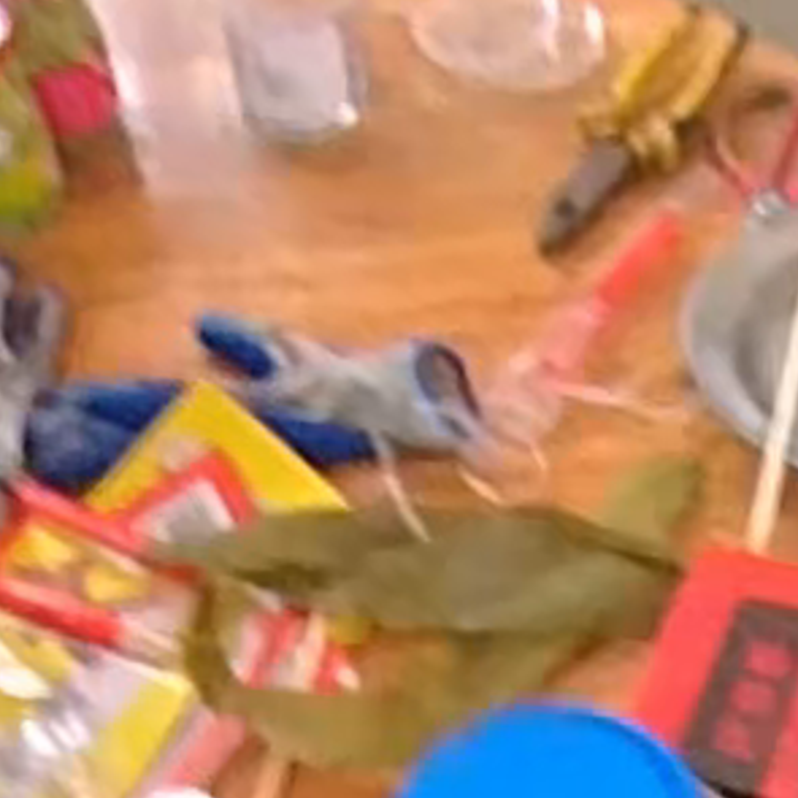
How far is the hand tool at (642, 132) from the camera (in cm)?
112.1
